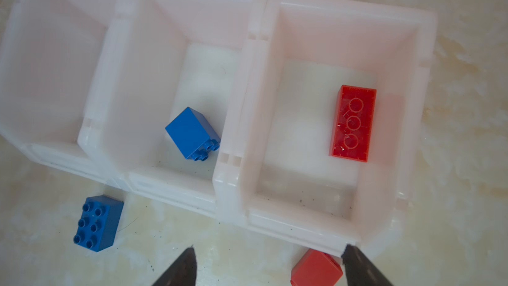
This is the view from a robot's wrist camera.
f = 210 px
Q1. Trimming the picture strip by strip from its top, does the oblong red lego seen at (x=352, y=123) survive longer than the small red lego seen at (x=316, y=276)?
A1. no

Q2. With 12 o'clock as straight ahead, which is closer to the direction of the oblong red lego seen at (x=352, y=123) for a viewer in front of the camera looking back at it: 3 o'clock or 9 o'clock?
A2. 9 o'clock

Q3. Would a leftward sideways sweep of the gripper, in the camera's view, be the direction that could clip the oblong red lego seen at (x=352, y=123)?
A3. no

